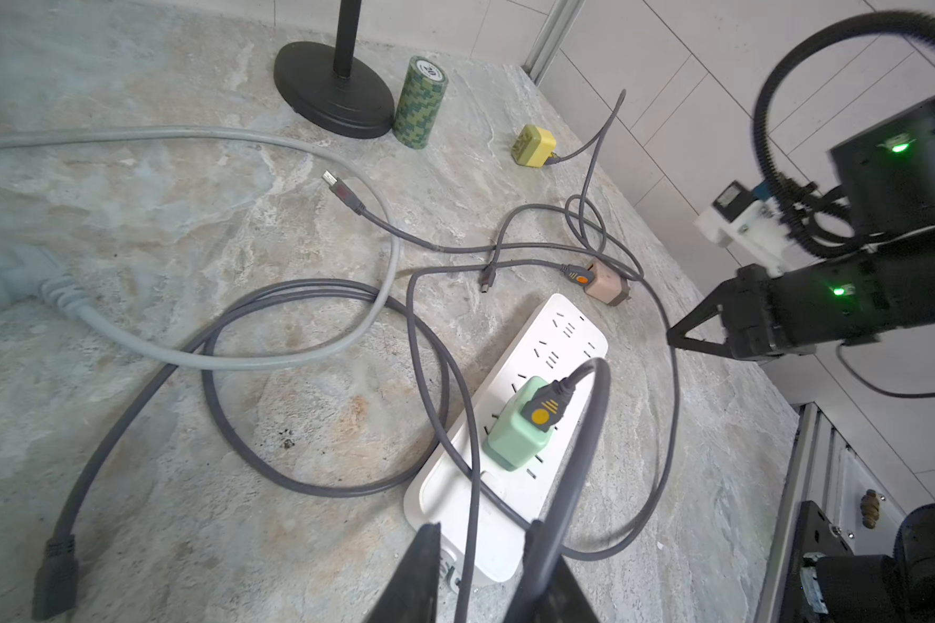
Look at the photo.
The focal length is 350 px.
### I need to know whether the green roll is less than 9 inches from the hand's fingertips.
(A) No
(B) Yes
A

### Are my fingertips within 11 inches of the white power strip?
(A) No
(B) Yes
B

